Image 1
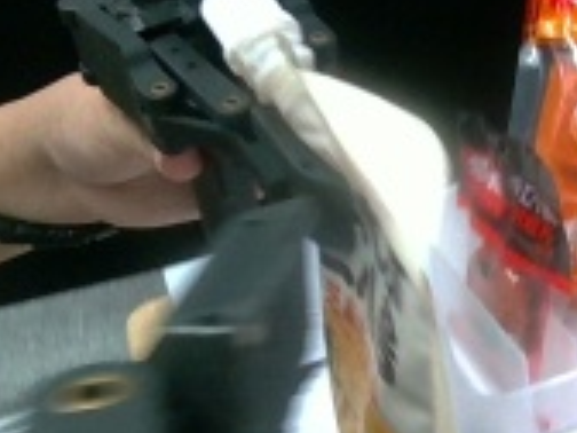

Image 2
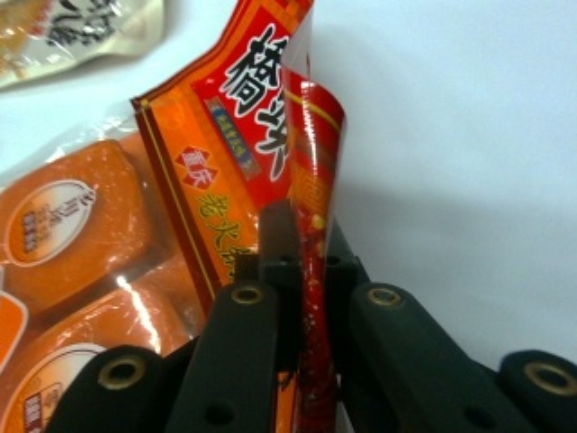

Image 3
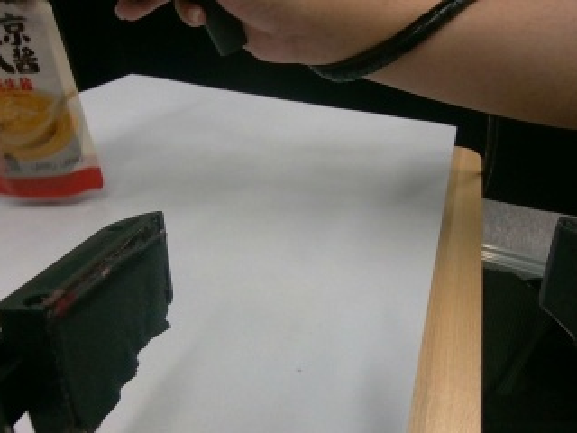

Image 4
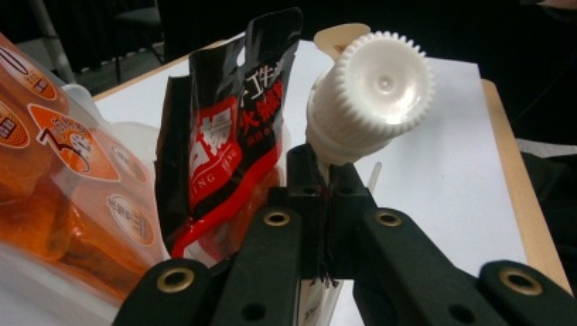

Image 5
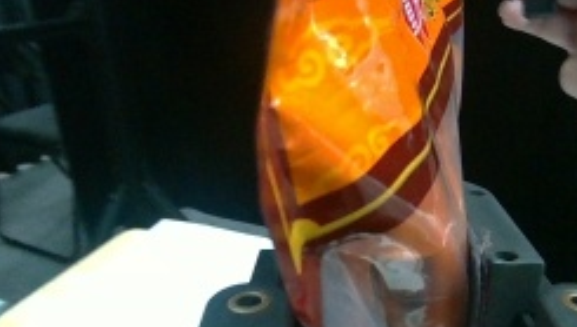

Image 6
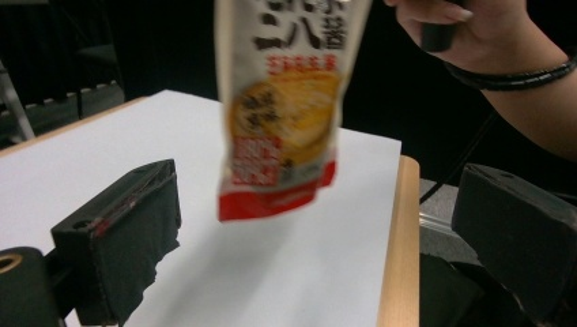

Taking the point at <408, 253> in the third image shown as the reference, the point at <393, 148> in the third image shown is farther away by 145 millimeters.
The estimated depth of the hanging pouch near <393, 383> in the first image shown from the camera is 157 millimeters.
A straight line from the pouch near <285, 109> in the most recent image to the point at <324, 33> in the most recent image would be 42 millimeters long.
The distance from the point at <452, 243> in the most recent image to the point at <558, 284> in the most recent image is 1321 millimeters.
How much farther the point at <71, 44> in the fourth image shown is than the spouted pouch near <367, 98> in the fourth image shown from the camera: 1876 millimeters.
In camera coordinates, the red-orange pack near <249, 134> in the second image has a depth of 154 millimeters.
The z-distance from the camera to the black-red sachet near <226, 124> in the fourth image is 97 millimeters.
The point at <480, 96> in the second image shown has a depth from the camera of 156 millimeters.
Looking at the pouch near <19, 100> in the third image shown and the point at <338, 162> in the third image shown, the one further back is the point at <338, 162> in the third image shown.
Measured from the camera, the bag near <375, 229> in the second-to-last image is 63 millimeters away.
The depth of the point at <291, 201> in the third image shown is 340 millimeters.
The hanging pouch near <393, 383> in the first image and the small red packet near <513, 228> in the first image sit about 232 millimeters from each other.
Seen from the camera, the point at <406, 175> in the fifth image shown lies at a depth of 63 millimeters.
